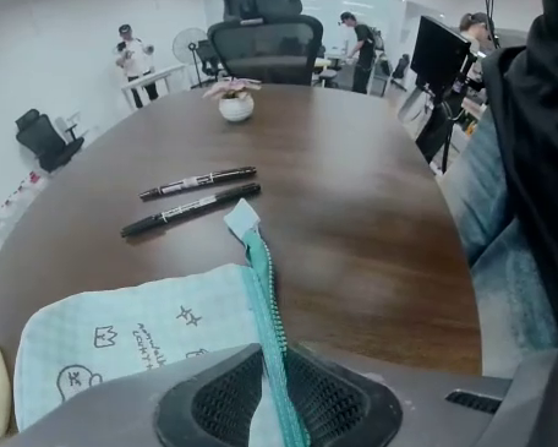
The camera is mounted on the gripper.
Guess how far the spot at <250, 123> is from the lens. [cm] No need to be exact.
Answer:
32 centimeters.
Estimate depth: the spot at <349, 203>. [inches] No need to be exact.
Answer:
8 inches.
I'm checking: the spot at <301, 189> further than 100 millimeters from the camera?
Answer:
Yep.
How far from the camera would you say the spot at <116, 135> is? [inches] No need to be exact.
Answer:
14 inches.
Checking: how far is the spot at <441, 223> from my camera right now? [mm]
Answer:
186 millimeters.
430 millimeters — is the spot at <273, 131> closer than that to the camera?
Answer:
Yep.
